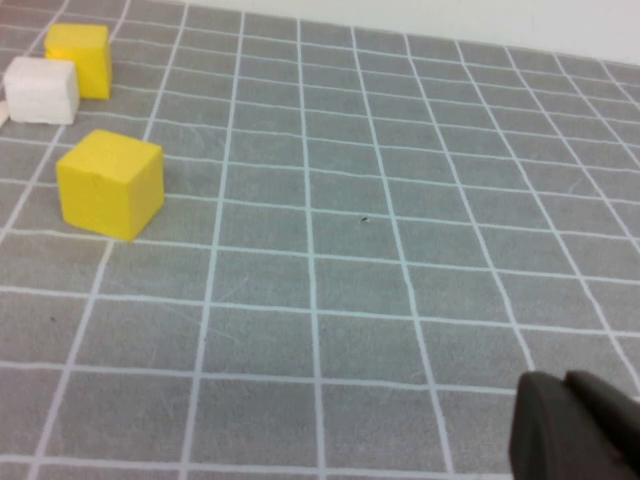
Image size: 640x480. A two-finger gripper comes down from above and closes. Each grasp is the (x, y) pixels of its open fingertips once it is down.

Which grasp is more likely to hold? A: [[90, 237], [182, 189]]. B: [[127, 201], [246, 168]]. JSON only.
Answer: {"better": "A", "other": "finger_hits_object"}

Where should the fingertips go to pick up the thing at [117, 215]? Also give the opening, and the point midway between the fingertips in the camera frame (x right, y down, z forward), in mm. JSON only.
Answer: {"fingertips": [[32, 204], [186, 189]], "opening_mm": 73, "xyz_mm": [-102, -29, 305]}

